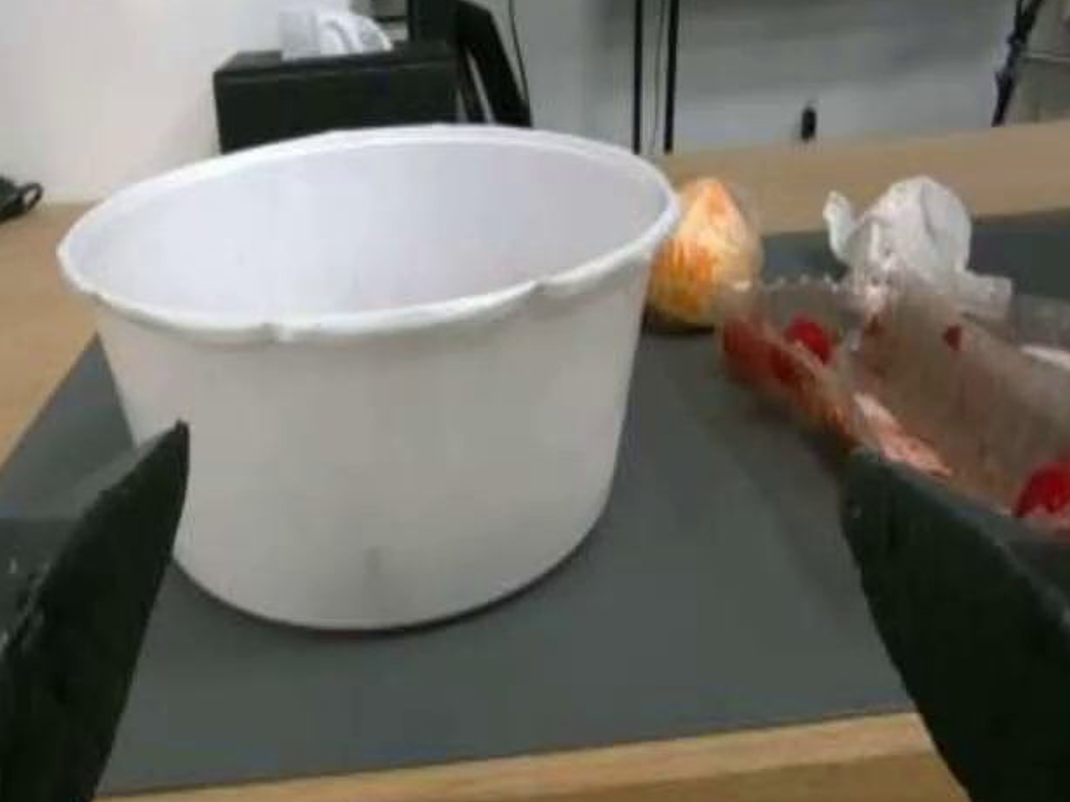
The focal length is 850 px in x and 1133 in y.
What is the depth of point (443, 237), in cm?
42.3
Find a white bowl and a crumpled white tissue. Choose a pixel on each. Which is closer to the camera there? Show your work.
White bowl: at (375, 373), depth ≈ 24.6 cm
Crumpled white tissue: at (908, 236), depth ≈ 48.2 cm
Comparison: 24.6 < 48.2
Answer: white bowl
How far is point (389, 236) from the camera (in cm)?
42.8
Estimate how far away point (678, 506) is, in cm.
34.2
